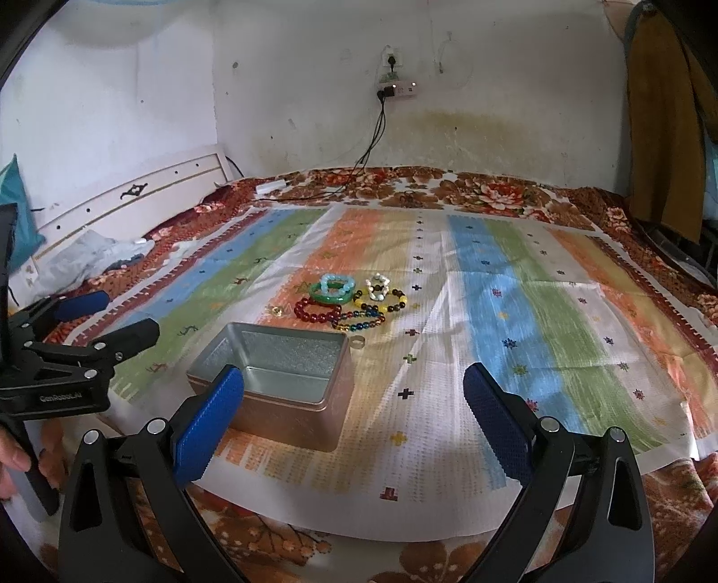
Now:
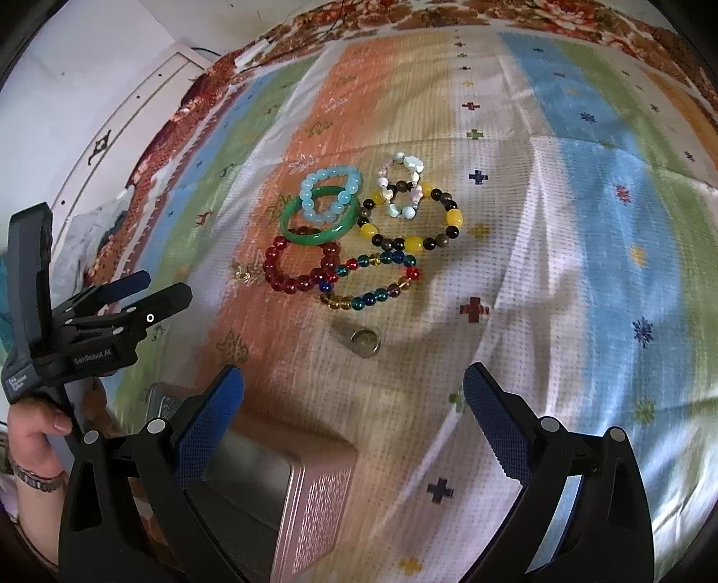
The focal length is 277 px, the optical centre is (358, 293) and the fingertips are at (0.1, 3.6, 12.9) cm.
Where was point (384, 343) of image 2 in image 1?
[367, 343]
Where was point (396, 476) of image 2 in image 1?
[379, 392]
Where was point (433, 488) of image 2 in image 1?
[401, 393]
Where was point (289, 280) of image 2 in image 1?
[311, 317]
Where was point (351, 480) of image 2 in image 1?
[350, 397]
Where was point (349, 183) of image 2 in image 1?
[349, 283]
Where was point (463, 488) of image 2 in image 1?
[418, 389]
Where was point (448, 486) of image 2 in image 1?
[410, 390]
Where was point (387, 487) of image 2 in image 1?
[373, 398]
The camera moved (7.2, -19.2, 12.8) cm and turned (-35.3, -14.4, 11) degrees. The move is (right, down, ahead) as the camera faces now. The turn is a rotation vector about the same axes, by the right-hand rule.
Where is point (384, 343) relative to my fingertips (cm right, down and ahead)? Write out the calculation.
Match in image 1: (367, 343)
Lens distortion: small
Without the rotation = (367, 343) rotated by (35.3, 14.4, -11) degrees = (437, 151)
Disparity in y = 151 − 343 = -192 px
Pixels from centre = 151 − 293 = -142 px
Depth = (focal length × move down − pixels from centre × move ahead) / disparity = (277 × (-19.2) − (-142) × 12.8) / (-192) = (-5318.4 − (-1817.6)) / (-192) = -3500.8 / (-192) = 18.2 cm
Right of the camera = (x − centre x) × depth / focal length = (384 − 358) × 18.2 / 277 = 1.7 cm
Down from the camera = (y − centre y) × depth / focal length = (343 − 293) × 18.2 / 277 = 3.3 cm
Offset = (right, down, depth) − fingertips = (1.7, 3.3, 18.2) − (0.1, 3.6, 12.9) = (1.6, -0.3, 5.3) cm
Would the fingertips close on that exact spot? no
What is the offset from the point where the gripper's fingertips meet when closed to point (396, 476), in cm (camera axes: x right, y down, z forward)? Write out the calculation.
Match in image 1: (379, 392)
Lens distortion: too large to triangulate
Estimated depth ≈ 13.9 cm
Right of the camera ≈ 2.3 cm
Down from the camera ≈ 11.0 cm
Offset = (right, down, depth) − fingertips = (2.3, 11.0, 13.9) − (0.1, 3.6, 12.9) = (2.2, 7.4, 1.0) cm
Would the fingertips close on that exact spot? no
